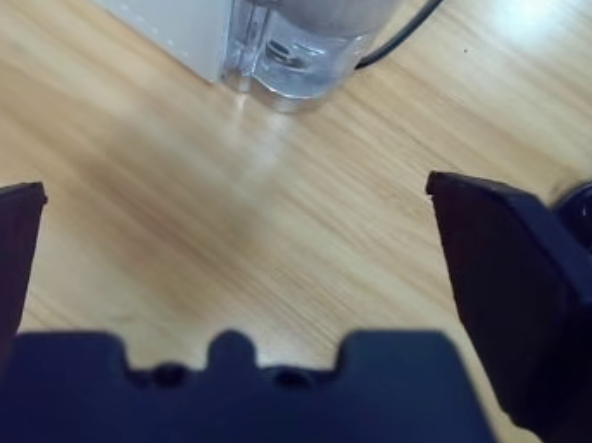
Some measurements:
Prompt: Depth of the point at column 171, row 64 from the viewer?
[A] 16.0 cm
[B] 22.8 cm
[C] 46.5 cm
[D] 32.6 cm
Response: [D]

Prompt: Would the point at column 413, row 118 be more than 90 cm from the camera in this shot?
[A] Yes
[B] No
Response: [B]

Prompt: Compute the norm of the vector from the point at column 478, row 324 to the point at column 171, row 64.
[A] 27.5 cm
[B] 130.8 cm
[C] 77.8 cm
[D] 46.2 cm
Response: [A]

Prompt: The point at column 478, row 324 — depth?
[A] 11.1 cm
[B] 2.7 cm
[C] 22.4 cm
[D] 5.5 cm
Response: [A]

